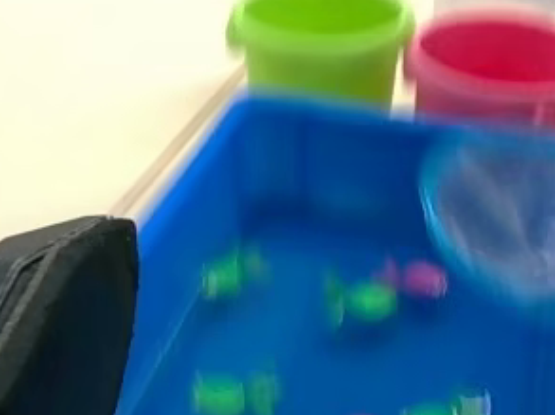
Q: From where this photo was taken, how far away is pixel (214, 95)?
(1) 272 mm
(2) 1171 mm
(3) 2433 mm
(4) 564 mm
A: (4) 564 mm
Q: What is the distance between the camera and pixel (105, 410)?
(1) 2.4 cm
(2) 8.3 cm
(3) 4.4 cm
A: (2) 8.3 cm
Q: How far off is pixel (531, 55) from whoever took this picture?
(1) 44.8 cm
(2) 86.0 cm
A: (1) 44.8 cm
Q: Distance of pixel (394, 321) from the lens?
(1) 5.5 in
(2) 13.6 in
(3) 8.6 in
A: (2) 13.6 in
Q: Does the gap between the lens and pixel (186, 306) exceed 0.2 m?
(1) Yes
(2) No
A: (1) Yes
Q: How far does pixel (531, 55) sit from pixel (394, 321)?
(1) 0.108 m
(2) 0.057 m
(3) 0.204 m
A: (3) 0.204 m
